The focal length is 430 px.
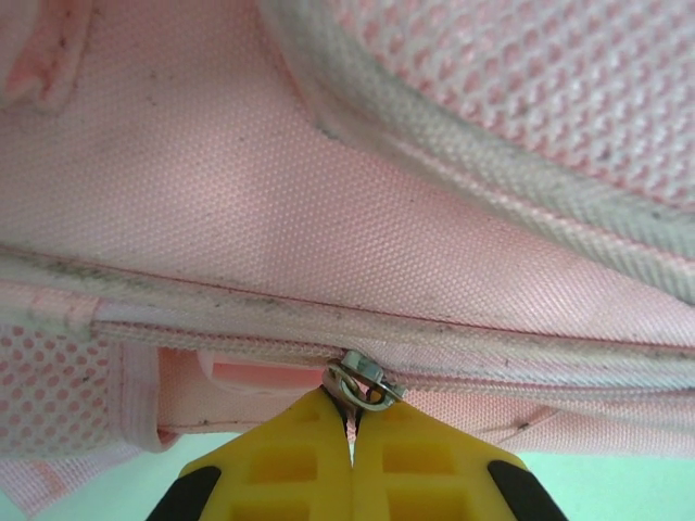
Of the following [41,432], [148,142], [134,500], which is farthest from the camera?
[134,500]

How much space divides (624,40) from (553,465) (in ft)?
0.50

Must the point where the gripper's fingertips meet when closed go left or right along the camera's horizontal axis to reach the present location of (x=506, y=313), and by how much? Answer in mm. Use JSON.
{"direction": "right", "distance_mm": 26}

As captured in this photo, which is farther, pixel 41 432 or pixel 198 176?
pixel 41 432

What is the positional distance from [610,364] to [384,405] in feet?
0.14

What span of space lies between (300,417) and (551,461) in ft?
0.40

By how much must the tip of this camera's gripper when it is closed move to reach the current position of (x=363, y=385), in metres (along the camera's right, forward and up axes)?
(0.001, -0.010, 0.010)

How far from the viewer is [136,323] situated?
0.222ft

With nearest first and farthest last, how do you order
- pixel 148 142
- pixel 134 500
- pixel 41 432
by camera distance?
pixel 148 142 < pixel 41 432 < pixel 134 500

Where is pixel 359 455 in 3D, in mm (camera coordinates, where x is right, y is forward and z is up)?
(2, 66, -30)

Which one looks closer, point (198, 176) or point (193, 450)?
point (198, 176)

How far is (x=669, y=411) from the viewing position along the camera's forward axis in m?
0.09

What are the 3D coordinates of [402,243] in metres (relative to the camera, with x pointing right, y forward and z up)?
(0.009, 0.069, 0.003)

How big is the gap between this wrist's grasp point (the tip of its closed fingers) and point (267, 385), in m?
0.02

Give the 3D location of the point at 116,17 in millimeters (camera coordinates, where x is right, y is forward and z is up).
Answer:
(-29, 53, 31)

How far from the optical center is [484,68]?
4.9cm

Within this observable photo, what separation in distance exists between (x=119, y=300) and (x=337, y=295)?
0.110 ft

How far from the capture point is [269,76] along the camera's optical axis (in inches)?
2.31

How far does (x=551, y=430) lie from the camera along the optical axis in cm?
12.0

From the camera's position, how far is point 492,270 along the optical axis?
2.86 inches

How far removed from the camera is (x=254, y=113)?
0.197ft

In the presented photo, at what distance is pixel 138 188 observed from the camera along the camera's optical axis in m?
0.06

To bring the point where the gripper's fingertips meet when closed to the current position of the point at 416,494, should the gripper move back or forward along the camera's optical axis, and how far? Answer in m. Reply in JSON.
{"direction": "back", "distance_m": 0.036}

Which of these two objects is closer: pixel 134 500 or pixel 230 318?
pixel 230 318

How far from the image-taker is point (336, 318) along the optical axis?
7.1 centimetres

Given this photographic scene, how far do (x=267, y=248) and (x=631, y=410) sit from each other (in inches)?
3.21

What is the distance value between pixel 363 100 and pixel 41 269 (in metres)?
0.05
